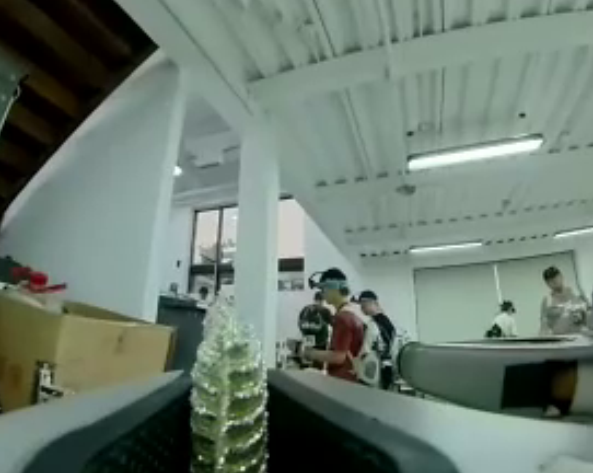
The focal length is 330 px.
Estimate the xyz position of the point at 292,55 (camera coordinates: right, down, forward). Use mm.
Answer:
(6, -1228, 2088)

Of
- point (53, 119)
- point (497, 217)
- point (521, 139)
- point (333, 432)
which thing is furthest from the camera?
point (497, 217)

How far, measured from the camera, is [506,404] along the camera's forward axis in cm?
13.4

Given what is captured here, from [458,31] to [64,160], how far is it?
2.827 m

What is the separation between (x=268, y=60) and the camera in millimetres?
2108

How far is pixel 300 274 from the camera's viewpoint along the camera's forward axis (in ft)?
14.762

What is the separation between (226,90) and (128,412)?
2.219 meters

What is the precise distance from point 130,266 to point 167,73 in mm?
1248

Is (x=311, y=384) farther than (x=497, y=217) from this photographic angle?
No

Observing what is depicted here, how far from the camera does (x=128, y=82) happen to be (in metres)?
1.861

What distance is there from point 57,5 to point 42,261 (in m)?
1.548

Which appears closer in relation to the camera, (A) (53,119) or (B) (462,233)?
(A) (53,119)

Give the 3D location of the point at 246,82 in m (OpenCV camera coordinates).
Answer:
(-0.327, -1.091, 2.170)

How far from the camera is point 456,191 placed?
3900 mm

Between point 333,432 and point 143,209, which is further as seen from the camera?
point 143,209

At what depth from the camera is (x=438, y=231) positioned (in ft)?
15.275

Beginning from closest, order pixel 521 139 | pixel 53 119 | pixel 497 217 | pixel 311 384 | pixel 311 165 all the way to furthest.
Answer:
pixel 311 384, pixel 53 119, pixel 521 139, pixel 311 165, pixel 497 217

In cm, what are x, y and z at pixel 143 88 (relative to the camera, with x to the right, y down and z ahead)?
(-97.1, -97.0, 186.6)

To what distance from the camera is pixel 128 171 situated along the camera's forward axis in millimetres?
1669

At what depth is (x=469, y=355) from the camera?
0.478 ft

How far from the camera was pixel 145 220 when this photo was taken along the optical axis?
4.993 ft

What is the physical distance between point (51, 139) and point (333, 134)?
7.708ft

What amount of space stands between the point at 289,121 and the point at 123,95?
4.578 ft
